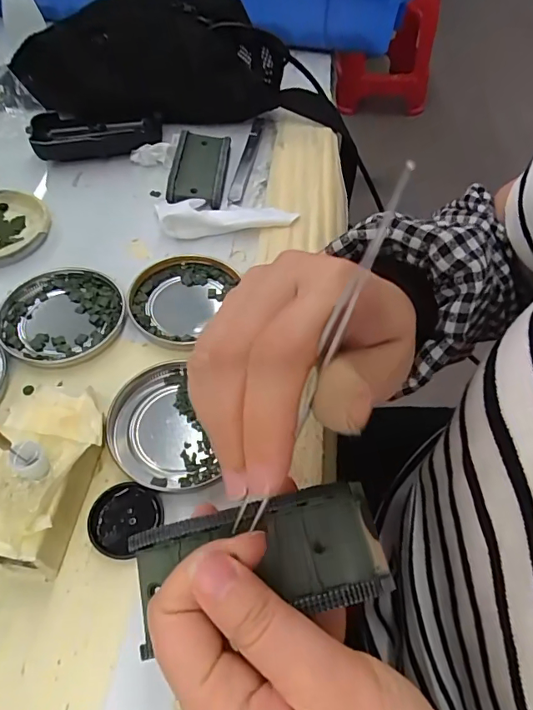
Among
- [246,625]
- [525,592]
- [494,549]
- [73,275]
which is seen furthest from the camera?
[73,275]

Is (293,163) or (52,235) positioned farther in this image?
(293,163)

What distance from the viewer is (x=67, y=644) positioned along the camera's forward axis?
0.699ft

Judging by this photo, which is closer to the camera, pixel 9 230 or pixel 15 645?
pixel 15 645

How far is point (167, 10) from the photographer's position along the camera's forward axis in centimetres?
40.9

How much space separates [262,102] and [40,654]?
1.595 ft

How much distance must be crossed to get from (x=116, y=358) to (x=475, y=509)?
21.6 cm

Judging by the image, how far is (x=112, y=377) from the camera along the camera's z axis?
298mm

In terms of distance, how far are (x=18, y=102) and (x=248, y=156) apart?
0.768 ft

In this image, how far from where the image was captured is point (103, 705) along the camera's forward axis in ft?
0.66

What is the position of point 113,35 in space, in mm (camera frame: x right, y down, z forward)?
(-144, -301, 438)

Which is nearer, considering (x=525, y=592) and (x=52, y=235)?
(x=525, y=592)

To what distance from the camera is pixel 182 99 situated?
45.5 cm

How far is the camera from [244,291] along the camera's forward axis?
0.18 metres

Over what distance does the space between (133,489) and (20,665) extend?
0.08 metres

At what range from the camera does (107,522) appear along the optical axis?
9.54 inches

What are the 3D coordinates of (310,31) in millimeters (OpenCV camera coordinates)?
(51, -377, 545)

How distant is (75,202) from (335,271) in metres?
0.30

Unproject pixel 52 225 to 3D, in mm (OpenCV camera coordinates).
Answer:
(-165, -100, 363)

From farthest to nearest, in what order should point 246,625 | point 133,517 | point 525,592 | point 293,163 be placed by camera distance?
point 293,163 > point 133,517 > point 525,592 > point 246,625

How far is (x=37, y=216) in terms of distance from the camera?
1.206 ft

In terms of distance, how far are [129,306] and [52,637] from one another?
0.19m

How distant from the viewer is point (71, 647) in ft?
0.70
